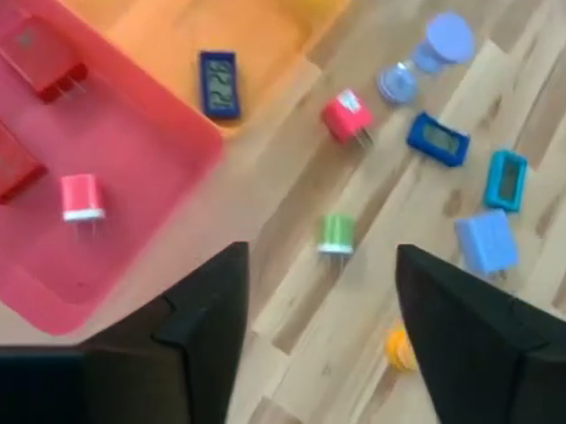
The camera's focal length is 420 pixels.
Query: would 23 in of forward travel leave the gripper short of the pink tray at x=120, y=132
Yes or no?
Result: no
Query: To get my fingers lined up with the pink tray at x=120, y=132, which way and how far do I move sideways (inches)? Round it. Use signs: + is left.
Result: 6
